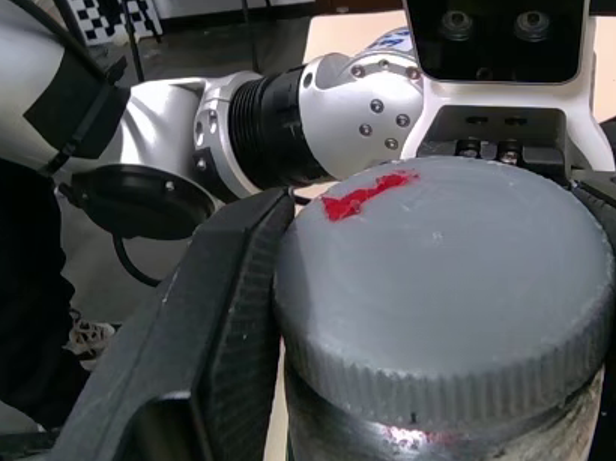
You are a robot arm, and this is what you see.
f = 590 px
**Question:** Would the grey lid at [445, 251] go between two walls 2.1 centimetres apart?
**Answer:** No.

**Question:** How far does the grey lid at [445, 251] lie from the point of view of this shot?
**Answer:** Maybe 8.1 centimetres.

